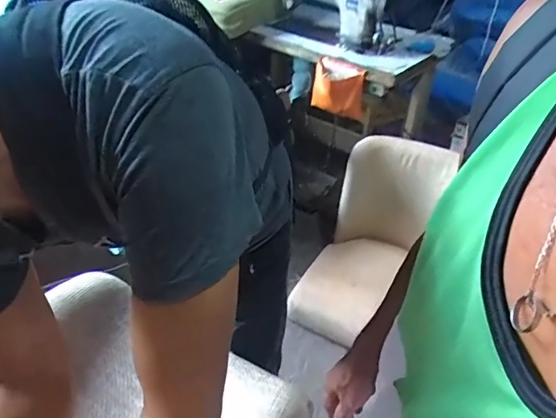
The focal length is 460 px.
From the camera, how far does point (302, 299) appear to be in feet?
5.18

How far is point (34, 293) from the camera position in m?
0.56

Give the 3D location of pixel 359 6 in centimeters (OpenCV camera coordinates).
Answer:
(29.3, -72.6, 163.5)

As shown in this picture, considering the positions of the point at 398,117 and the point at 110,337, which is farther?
the point at 398,117

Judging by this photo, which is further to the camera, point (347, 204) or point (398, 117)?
point (398, 117)

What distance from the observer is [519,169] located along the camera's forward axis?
9.52 inches

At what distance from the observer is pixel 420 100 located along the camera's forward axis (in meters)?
1.95

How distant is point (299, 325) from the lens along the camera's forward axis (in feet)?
5.38

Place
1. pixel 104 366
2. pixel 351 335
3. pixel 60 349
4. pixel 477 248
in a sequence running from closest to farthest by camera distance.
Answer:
1. pixel 477 248
2. pixel 60 349
3. pixel 104 366
4. pixel 351 335

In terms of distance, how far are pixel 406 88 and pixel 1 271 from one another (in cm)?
212.6

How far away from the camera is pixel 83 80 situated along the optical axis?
0.975 ft

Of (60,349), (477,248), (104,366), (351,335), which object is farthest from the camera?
(351,335)

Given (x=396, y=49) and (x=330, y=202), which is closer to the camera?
(x=396, y=49)

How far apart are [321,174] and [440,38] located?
786 mm

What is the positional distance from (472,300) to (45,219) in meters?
0.35

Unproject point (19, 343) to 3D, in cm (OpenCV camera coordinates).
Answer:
(-31.1, 16.2, 54.7)

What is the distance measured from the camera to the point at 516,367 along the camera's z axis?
229 millimetres

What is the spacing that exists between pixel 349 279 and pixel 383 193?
1.125 ft

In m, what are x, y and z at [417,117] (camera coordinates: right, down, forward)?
(0.617, -0.404, 2.014)

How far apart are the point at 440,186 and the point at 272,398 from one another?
1.21 meters

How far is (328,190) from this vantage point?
2209 mm

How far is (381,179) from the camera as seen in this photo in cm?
167.2

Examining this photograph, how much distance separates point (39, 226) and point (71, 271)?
49.0 centimetres
